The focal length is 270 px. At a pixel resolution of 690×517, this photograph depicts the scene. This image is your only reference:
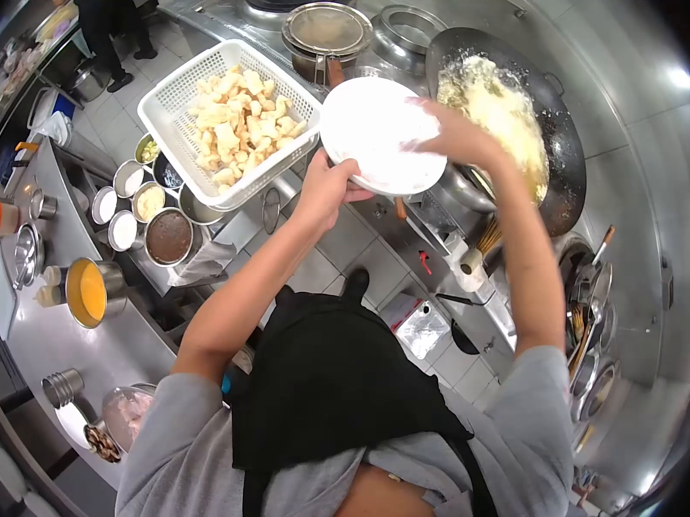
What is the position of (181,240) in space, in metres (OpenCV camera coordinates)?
(-0.429, -0.050, 0.605)

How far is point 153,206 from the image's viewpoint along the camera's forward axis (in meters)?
0.640

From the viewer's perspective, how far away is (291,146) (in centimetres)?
51.4

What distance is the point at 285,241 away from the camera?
32.4 cm

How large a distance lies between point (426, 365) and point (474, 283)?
1.018 metres

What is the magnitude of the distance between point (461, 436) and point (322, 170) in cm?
35.8

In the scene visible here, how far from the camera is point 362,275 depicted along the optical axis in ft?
5.214

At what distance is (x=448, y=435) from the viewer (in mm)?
198

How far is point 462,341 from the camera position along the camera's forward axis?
1.443m

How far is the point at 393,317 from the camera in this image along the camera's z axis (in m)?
1.381

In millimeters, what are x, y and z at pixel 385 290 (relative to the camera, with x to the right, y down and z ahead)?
(244, 193, 1593)

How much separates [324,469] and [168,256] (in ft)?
2.145

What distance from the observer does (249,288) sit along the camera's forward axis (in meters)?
0.319

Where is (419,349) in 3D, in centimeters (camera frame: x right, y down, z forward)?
(39.0, 46.7, 127.7)

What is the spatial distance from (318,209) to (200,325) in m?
0.220

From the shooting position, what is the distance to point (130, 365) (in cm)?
57.4
